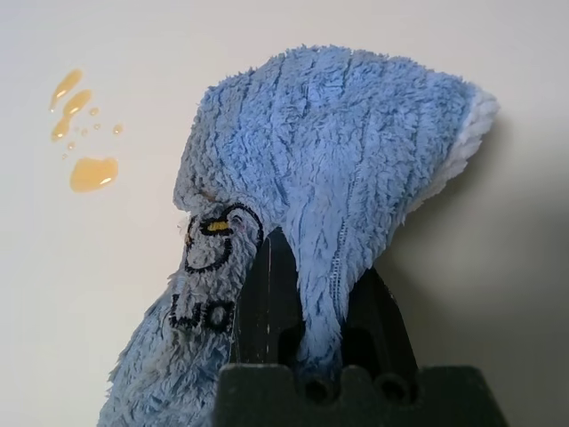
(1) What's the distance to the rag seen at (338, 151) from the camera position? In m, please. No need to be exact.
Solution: 0.09 metres
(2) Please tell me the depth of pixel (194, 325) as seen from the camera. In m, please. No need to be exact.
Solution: 0.09 metres
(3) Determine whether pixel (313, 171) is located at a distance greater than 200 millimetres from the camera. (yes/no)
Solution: no
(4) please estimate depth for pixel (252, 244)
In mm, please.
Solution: 104 millimetres
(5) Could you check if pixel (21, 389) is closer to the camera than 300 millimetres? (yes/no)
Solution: yes
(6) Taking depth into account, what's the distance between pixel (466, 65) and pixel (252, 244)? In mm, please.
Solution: 104 millimetres
